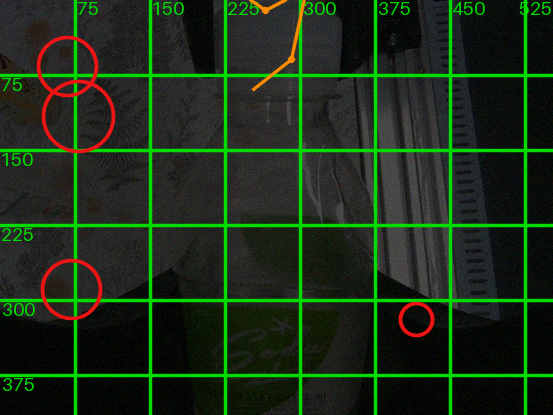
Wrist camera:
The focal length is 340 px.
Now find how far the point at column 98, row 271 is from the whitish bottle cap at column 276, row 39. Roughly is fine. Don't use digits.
forty-two centimetres
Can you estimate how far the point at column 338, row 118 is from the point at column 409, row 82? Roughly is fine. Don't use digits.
ten centimetres
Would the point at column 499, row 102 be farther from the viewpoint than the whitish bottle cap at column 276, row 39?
yes
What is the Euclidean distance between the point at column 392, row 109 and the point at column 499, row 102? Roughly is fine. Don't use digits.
twelve centimetres
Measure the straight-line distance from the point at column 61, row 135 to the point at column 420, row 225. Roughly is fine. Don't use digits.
forty-six centimetres
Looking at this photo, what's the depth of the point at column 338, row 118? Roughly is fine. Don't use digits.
forty-one centimetres
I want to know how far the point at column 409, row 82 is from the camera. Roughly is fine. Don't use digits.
forty centimetres
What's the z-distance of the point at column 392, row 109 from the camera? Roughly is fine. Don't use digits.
forty centimetres
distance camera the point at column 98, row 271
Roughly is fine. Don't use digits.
forty-one centimetres
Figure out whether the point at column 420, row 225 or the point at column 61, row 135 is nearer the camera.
the point at column 420, row 225
